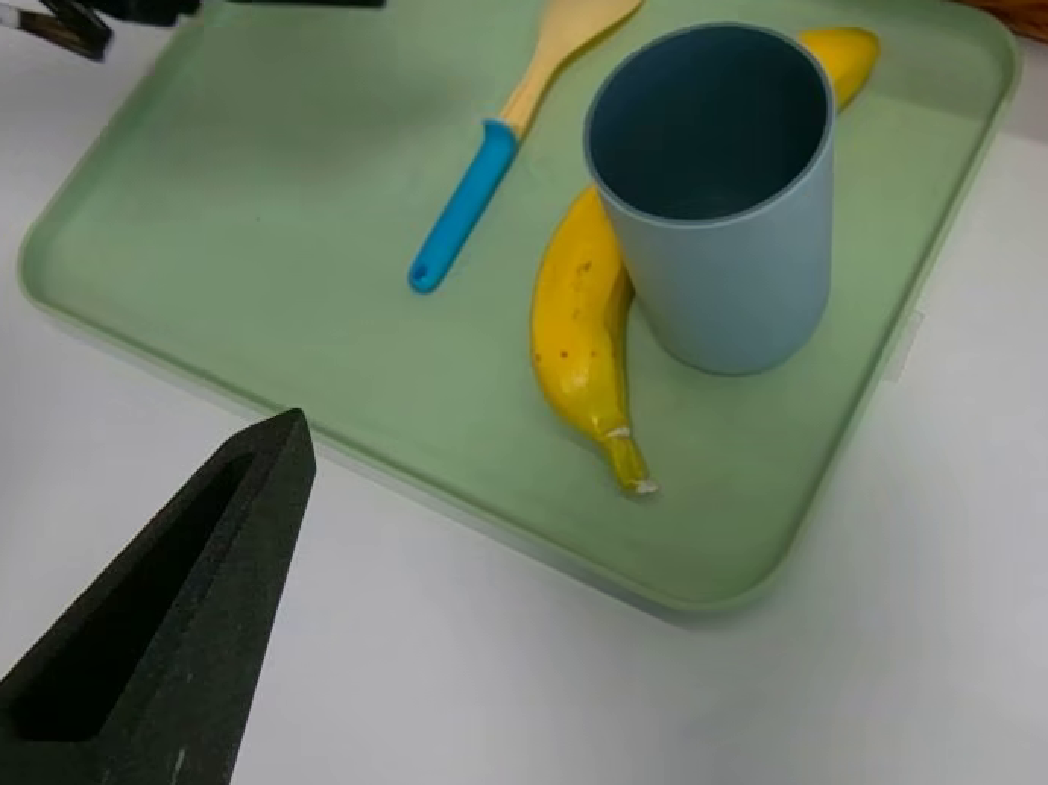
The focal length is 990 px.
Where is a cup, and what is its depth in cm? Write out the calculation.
Position in the image: (710, 122)
Endpoints: (703, 369), (713, 24)
Size in the image = √((713 − 703)² + (369 − 24)²) = 345 px
Actual size ≈ 11.3 cm
Distance = focal length × actual size / size in the image = 990 × 11.3 / 345 = 32.4 cm
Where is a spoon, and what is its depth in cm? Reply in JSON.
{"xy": [596, 0], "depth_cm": 43.0}
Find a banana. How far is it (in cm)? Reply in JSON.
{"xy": [582, 292], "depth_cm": 34.9}
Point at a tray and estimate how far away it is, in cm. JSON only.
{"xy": [231, 228], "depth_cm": 44.1}
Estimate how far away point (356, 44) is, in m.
0.465
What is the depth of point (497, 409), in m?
0.379
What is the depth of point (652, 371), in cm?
37.0
